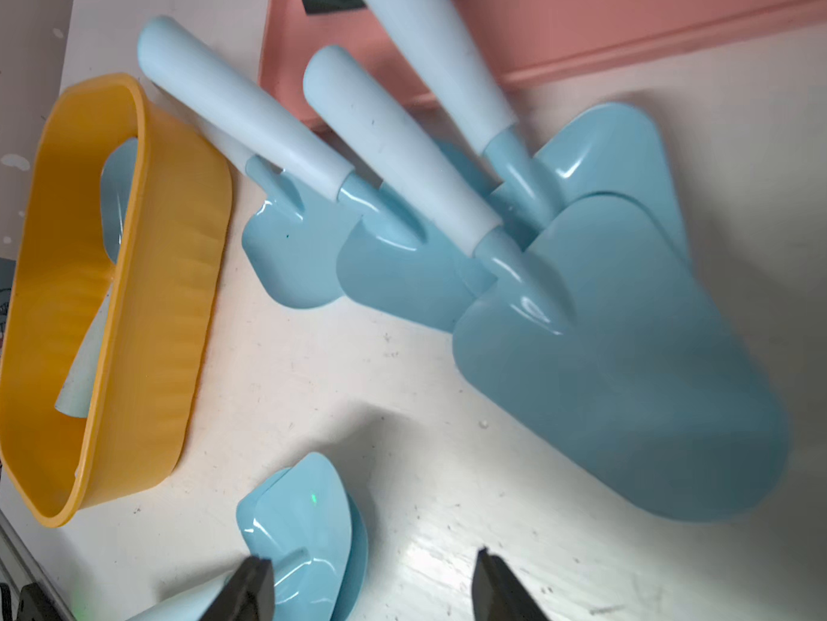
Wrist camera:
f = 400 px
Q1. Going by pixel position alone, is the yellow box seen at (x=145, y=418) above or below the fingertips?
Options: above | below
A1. above

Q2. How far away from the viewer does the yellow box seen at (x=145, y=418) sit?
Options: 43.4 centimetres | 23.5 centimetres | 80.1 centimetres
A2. 23.5 centimetres

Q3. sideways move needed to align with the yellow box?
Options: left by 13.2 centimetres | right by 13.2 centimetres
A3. left by 13.2 centimetres

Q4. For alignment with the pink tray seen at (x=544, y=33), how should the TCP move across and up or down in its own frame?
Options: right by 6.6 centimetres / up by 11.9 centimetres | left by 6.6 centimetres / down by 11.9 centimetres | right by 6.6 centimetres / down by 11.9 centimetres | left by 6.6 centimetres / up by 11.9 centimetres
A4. right by 6.6 centimetres / up by 11.9 centimetres

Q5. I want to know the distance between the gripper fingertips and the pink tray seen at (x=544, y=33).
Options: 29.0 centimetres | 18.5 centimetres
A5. 18.5 centimetres

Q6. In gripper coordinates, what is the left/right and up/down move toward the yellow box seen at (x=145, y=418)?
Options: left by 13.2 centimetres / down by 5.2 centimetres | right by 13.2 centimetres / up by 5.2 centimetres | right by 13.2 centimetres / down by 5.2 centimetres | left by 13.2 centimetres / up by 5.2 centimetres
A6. left by 13.2 centimetres / down by 5.2 centimetres

